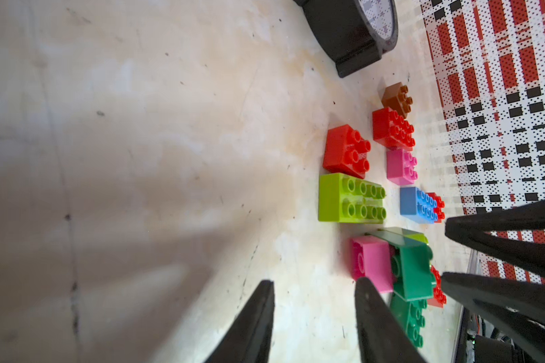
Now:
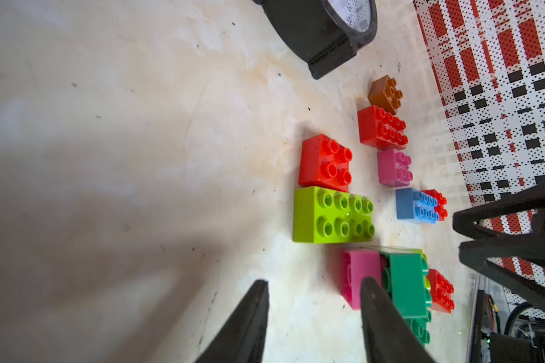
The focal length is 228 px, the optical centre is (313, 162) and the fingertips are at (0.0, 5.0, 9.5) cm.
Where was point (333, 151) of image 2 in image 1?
[356, 140]
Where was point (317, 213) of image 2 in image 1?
[342, 195]
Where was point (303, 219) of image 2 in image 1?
[327, 199]
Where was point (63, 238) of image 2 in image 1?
[153, 178]
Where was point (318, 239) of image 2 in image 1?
[342, 218]
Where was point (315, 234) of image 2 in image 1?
[340, 214]
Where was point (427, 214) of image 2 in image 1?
[427, 213]
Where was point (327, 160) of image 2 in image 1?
[351, 148]
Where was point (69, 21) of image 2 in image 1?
[166, 2]
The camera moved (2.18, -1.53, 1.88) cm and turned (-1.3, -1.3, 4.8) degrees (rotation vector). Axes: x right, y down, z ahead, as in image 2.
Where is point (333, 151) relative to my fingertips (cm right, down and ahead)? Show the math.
Match in image 1: (356, 140)
Lens distortion: small
With the camera's turn undone = (356, 140) rotated by (1.3, 1.3, -4.8) degrees = (359, 131)
Shift in x = 359 − 333 = 26 px
Pixels from centre = 359 − 313 = 46 px
Depth = (focal length × move right − pixels from centre × move ahead) ÷ shift = (228 × 2.18 − 46 × 1.88) ÷ 26 = (497.04 − 86.48) ÷ 26 = 410.56 ÷ 26 = 15.8 cm
Right of the camera = (x − centre x) × depth ÷ focal length = (333 − 313) × 15.8 ÷ 228 = 1.4 cm
Down from the camera = (y − centre y) × depth ÷ focal length = (151 − 162) × 15.8 ÷ 228 = -0.8 cm
Offset = (right, down, depth) − fingertips = (1.4, -0.8, 15.8) − (0.0, 5.0, 9.5) = (1.4, -5.8, 6.3) cm
Between the fingers? no
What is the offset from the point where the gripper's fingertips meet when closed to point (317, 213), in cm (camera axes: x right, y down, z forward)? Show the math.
Match in image 1: (342, 195)
Lens distortion: small
With the camera's turn undone = (342, 195) rotated by (1.3, 1.3, -4.8) degrees = (350, 187)
Shift in x = 350 − 317 = 33 px
Pixels from centre = 350 − 313 = 37 px
Depth = (focal length × move right − pixels from centre × move ahead) ÷ shift = (228 × 2.18 − 37 × 1.88) ÷ 33 = (497.04 − 69.56) ÷ 33 = 427.48 ÷ 33 = 13.0 cm
Right of the camera ≈ 0.3 cm
Down from the camera ≈ 2.7 cm
Offset = (right, down, depth) − fingertips = (0.3, 2.7, 13.0) − (0.0, 5.0, 9.5) = (0.3, -2.3, 3.5) cm
Between the fingers? no
